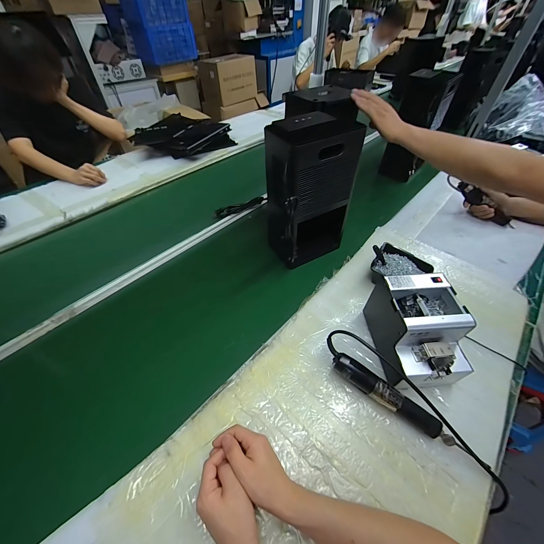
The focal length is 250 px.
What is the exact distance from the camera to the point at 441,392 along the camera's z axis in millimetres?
491

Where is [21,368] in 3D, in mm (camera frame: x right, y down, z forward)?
(-525, 201, 524)

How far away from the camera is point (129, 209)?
1.07 metres

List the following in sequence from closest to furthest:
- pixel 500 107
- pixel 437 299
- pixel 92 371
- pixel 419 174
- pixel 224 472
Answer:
pixel 224 472 → pixel 437 299 → pixel 92 371 → pixel 419 174 → pixel 500 107

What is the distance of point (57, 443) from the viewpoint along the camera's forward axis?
1.725 feet

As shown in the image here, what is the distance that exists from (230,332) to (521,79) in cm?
187.7

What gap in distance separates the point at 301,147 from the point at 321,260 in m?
0.36

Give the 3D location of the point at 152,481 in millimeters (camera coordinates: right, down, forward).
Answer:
(-192, 335, 401)

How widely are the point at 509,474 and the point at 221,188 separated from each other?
1.70 metres

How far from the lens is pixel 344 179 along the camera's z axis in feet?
2.04

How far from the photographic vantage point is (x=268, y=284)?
779 mm

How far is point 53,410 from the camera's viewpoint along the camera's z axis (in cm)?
54.1

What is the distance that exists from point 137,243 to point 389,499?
117.5cm

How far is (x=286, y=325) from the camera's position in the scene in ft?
1.94

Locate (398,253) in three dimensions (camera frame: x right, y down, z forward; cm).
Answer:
(34.3, -5.0, 67.9)

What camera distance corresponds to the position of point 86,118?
1216 millimetres

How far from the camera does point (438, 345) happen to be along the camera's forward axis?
0.46 metres

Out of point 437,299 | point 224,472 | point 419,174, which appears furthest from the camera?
point 419,174

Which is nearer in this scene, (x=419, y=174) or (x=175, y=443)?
(x=175, y=443)

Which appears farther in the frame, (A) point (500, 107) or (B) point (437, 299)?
(A) point (500, 107)

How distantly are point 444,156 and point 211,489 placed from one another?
0.84 meters

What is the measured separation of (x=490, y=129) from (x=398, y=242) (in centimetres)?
95.1

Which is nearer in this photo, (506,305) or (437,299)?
(437,299)
